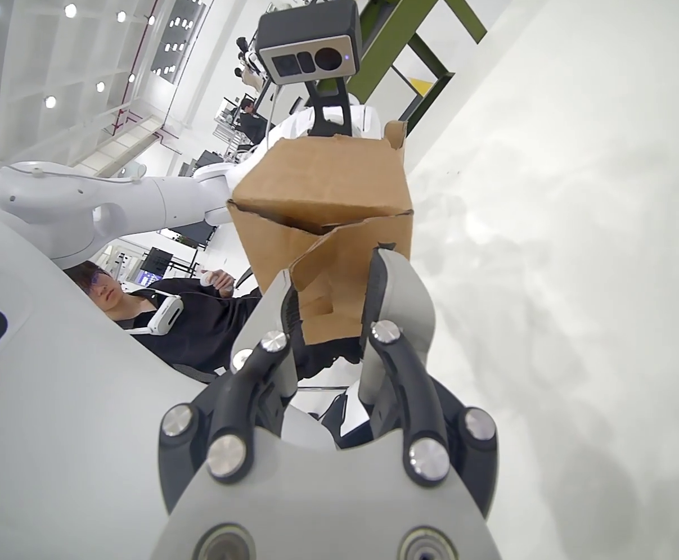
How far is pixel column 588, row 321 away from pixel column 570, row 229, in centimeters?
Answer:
10.4
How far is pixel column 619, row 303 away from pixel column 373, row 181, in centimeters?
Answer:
27.2
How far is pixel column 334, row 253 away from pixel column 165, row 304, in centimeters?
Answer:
103.7
